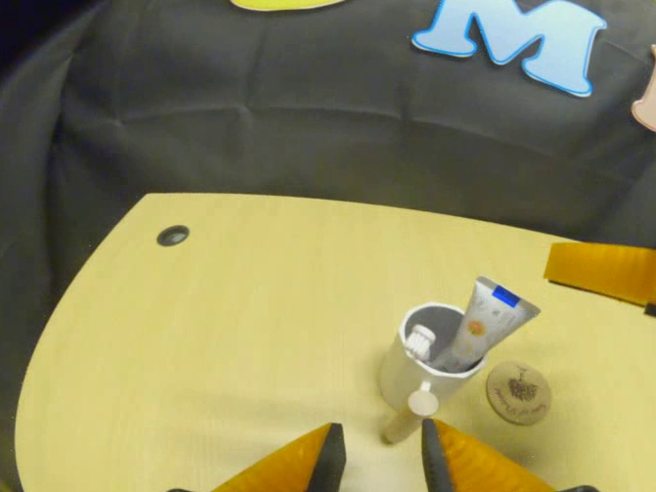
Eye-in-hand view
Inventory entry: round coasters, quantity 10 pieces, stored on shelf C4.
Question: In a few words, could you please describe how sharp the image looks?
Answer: Slightly soft and a bit grainy.

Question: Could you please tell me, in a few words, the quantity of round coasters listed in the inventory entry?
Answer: 10 pieces.

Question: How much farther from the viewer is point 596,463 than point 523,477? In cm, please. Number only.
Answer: 11.9

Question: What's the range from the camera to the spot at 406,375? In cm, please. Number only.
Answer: 24.1

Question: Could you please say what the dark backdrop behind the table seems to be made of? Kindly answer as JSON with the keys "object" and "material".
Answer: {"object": "dark backdrop", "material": "fabric"}

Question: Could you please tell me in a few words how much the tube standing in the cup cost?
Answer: Sorry, the photo can't show its price.

